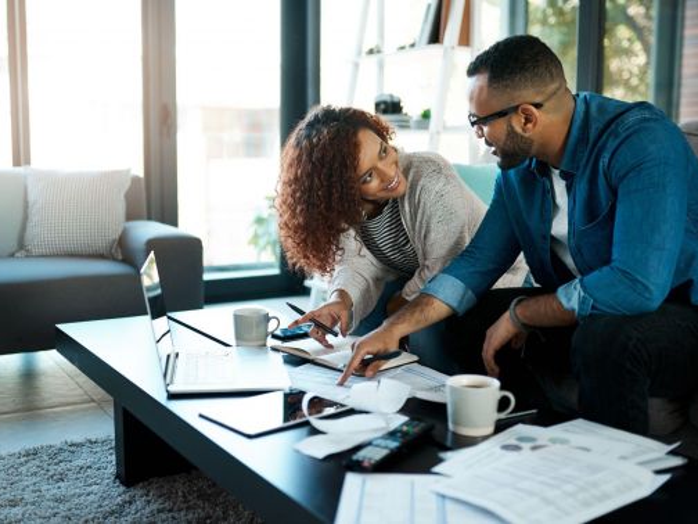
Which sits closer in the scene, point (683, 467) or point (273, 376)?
point (683, 467)

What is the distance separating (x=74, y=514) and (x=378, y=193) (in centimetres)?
100

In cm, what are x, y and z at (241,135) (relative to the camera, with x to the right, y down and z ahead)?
(-56, -66, 458)

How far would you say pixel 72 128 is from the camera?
13.6 ft

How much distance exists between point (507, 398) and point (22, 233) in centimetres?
241

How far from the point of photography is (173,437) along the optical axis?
57.2 inches

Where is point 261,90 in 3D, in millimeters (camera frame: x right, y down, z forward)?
(-462, -899, 4613)

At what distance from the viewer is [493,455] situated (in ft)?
3.87

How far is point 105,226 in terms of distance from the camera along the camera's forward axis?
11.0 feet

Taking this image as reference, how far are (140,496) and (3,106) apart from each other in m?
2.64

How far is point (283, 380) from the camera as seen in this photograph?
1.61 metres

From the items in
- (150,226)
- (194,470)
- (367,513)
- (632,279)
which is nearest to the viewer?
(367,513)

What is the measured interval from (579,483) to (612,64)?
3.13m

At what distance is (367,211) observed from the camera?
90.1 inches

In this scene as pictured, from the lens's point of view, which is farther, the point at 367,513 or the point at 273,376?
the point at 273,376

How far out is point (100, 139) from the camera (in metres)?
4.23

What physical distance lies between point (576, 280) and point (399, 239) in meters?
0.73

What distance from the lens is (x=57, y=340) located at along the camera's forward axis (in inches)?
86.2

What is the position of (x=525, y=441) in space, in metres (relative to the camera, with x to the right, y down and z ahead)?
(0.25, 0.25, 1.23)

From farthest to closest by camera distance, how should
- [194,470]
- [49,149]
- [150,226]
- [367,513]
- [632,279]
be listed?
[49,149], [150,226], [194,470], [632,279], [367,513]

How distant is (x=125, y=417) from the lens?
6.42 ft

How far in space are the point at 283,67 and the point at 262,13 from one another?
0.29m
